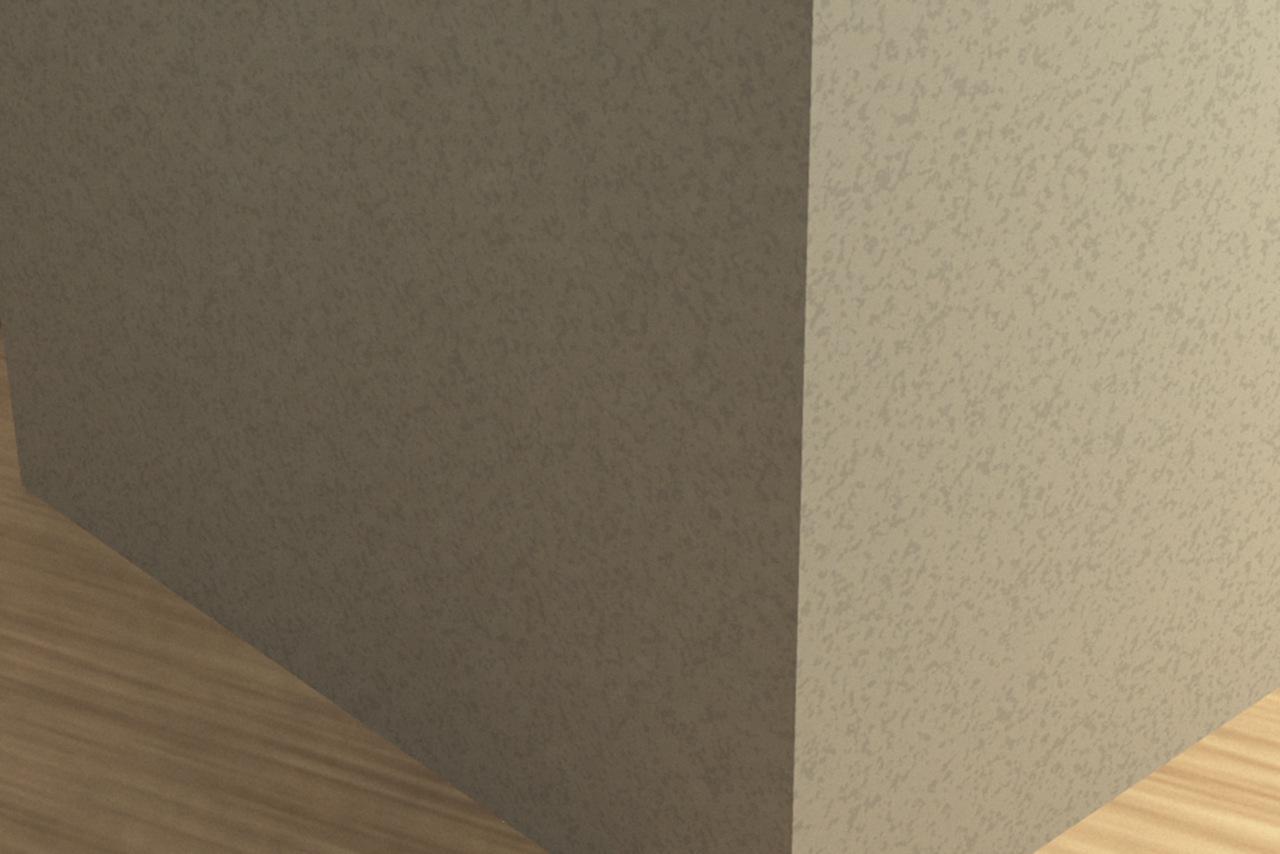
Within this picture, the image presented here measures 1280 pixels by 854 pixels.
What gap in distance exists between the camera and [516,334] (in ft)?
1.986

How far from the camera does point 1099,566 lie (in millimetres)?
639

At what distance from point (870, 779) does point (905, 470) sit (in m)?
0.067

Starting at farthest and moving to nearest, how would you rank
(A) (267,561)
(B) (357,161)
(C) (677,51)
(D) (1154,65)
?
1. (A) (267,561)
2. (B) (357,161)
3. (D) (1154,65)
4. (C) (677,51)

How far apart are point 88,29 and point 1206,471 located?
0.249 meters

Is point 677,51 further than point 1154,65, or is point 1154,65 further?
point 1154,65

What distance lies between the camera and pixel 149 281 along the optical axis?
701mm

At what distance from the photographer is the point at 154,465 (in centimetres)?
73.0

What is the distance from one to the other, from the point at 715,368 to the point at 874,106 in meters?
0.059

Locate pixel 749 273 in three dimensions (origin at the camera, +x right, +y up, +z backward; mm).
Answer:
(19, 26, -547)

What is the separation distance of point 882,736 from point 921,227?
107 millimetres

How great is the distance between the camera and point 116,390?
2.396 ft

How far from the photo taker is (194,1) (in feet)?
2.116

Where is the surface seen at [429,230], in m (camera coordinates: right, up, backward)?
(-0.040, 0.037, -0.614)

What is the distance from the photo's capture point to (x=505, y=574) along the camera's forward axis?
63.9cm

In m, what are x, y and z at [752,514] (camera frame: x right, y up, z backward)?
(0.020, -0.015, -0.572)

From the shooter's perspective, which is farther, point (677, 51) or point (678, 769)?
point (678, 769)

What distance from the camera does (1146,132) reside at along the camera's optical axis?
0.591 metres

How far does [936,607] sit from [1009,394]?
0.043m

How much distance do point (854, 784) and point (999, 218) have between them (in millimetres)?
113

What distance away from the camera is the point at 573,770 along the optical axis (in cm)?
64.7

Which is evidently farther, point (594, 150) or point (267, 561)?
point (267, 561)

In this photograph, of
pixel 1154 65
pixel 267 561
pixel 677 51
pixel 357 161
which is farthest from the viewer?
pixel 267 561
